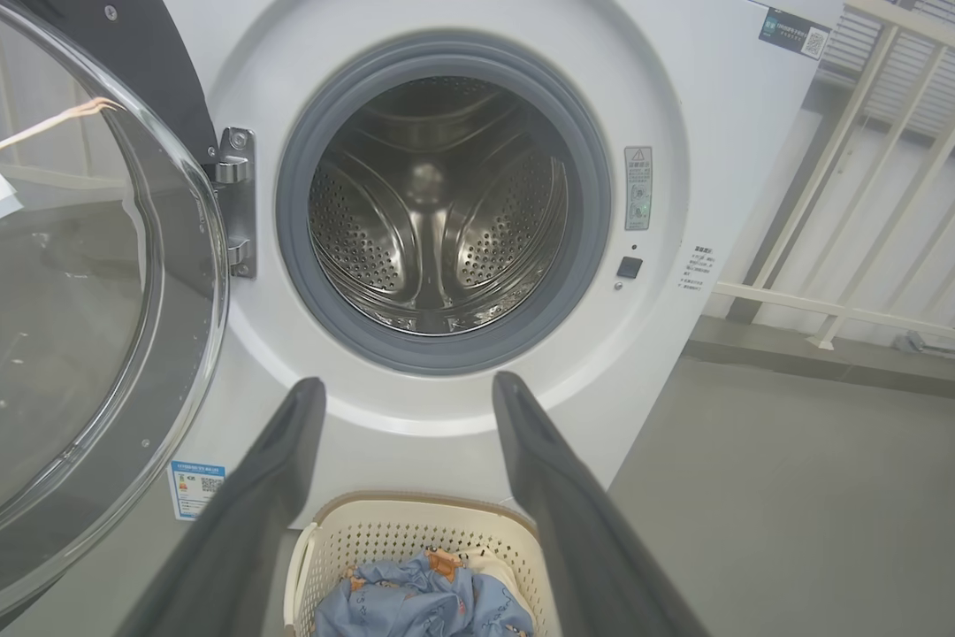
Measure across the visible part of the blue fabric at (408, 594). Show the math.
Physical size ~ 21.0 cm
Edge pixels: (328, 594), (510, 594)
Size in pixels = 510 - 328 = 182 px
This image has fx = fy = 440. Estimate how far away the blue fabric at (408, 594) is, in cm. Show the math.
Depth = focal length * physical size / size in pixels = 440 * 21.0 / 182 = 50.8 cm
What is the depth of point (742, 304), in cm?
157.3
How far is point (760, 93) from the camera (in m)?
0.375
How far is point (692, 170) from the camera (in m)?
0.406
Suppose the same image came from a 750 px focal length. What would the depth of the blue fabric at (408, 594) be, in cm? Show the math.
Depth = focal length * physical size / size in pixels = 750 * 21.0 / 182 = 86.5 cm
